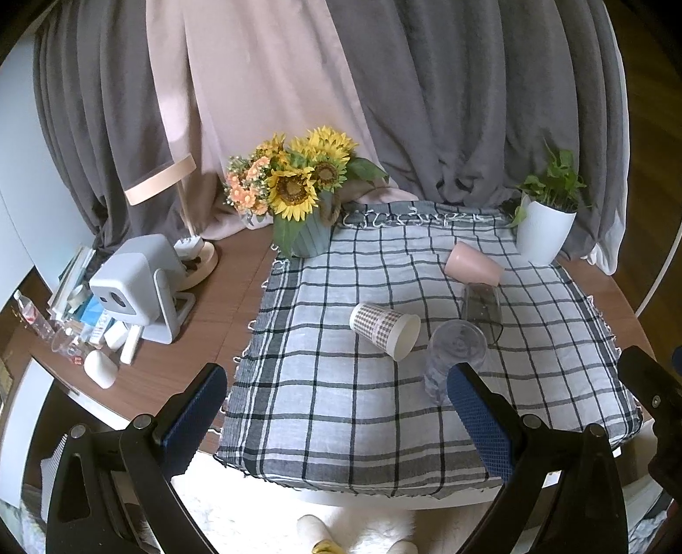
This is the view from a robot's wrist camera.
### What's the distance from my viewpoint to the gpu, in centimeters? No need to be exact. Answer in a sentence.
I can't tell, because I don't see any gpu.

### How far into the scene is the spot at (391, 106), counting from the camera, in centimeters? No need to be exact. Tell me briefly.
Around 51 cm.

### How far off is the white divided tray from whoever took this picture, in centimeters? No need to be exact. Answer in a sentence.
This photo doesn't show any white divided tray.

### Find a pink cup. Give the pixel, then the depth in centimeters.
(471, 265), 46 cm

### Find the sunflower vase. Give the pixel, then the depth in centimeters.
(308, 236), 57 cm

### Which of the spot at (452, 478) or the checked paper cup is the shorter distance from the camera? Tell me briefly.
The spot at (452, 478), it seems.

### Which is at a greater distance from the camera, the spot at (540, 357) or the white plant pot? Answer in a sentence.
The white plant pot is deeper.

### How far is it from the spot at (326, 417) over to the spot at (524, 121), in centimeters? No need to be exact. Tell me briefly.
About 75 cm.

